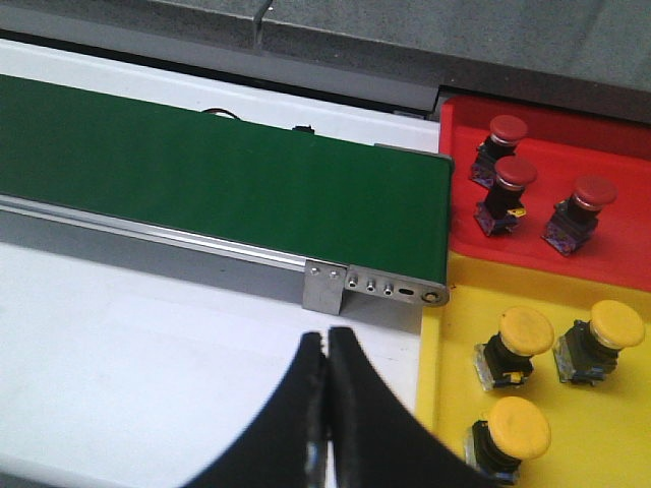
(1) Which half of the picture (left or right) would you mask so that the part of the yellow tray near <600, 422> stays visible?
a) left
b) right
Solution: a
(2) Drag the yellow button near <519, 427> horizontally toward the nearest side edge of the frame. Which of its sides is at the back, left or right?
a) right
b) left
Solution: b
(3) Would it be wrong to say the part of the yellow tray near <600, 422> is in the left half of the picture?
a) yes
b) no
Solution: a
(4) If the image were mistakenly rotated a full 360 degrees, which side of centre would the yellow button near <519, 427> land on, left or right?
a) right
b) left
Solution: a
